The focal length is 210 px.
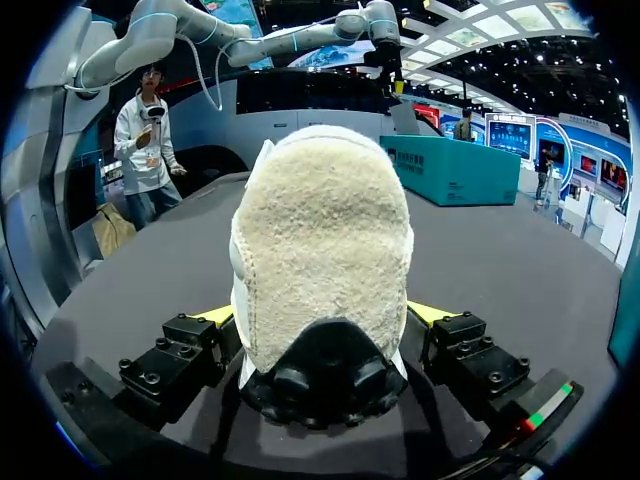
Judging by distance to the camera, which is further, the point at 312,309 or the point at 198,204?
the point at 198,204

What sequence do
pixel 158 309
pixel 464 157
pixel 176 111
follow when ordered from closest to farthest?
pixel 158 309 < pixel 464 157 < pixel 176 111

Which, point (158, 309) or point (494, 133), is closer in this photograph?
point (158, 309)

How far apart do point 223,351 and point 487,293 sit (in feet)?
0.699

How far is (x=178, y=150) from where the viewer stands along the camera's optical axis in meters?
2.126

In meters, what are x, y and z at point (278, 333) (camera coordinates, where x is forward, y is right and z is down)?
(0.050, -0.012, 0.027)

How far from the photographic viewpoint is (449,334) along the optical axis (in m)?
0.061

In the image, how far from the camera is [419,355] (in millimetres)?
79

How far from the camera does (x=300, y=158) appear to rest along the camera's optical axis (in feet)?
0.153

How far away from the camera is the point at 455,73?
3532 mm

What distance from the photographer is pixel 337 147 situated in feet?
0.154

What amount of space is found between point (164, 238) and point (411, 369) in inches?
14.53

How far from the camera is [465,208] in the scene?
377mm

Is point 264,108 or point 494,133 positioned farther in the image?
point 494,133

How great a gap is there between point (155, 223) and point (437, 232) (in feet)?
1.709

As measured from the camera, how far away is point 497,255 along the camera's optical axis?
207 mm

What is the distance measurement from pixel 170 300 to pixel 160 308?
0.56 inches

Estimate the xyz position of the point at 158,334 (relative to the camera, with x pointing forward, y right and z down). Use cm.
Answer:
(11.5, -13.3, 8.3)

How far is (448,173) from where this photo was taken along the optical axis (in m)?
0.356

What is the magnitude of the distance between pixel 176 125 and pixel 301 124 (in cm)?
168.2

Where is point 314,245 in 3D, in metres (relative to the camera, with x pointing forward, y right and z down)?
(0.050, -0.002, 0.003)

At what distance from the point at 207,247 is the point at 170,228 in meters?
0.144

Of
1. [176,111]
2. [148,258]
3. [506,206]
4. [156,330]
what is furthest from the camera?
[176,111]
